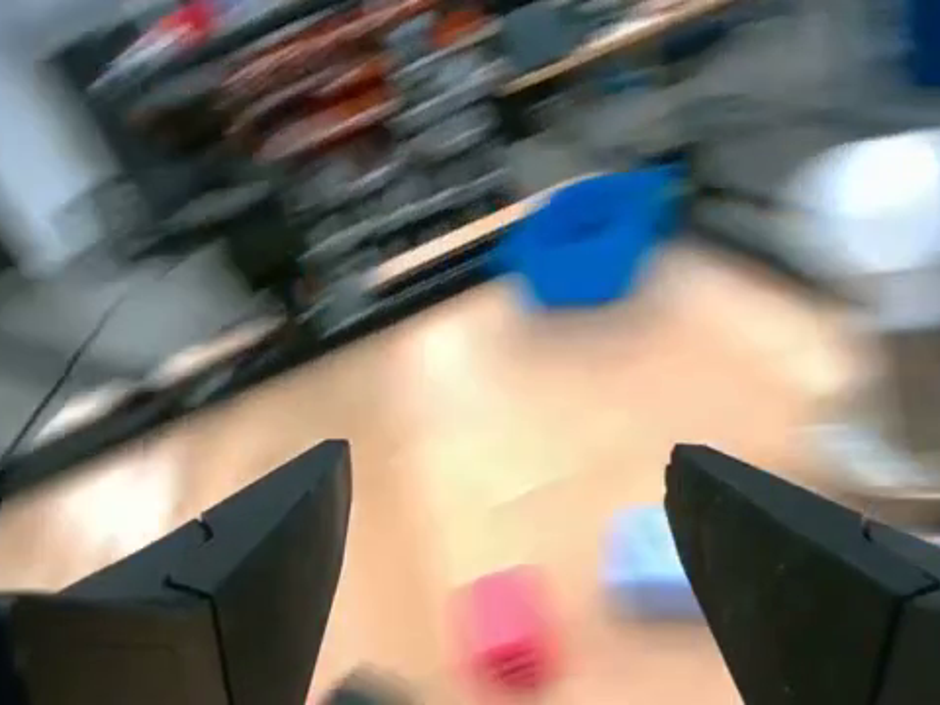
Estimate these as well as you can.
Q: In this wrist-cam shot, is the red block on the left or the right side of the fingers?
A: That's right.
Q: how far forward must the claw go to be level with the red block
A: Around 11.3 cm to go.
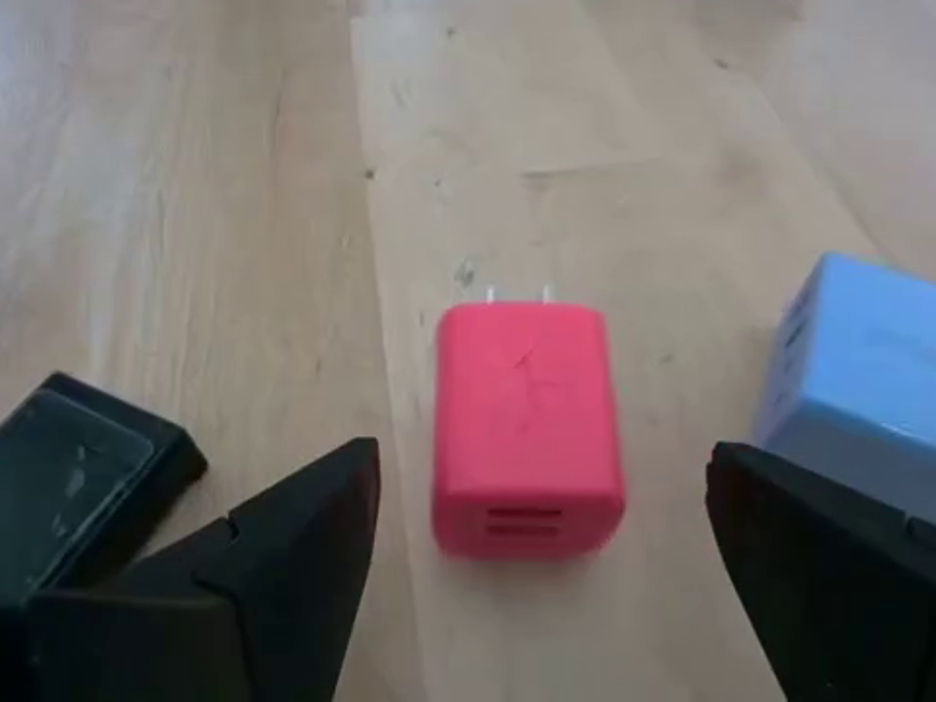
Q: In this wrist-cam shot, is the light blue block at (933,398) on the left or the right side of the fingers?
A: That's right.
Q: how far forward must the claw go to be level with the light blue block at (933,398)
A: Around 0.8 cm to go.
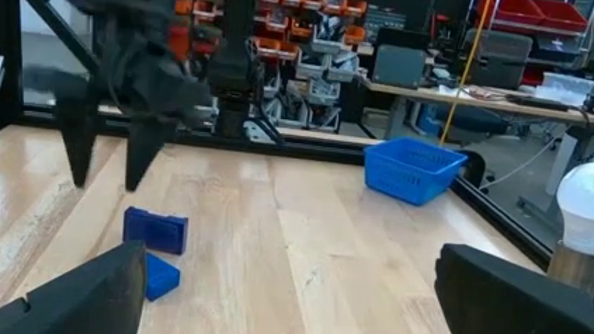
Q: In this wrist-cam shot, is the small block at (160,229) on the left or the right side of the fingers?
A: That's left.
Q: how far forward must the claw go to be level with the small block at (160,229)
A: Around 29.7 cm to go.
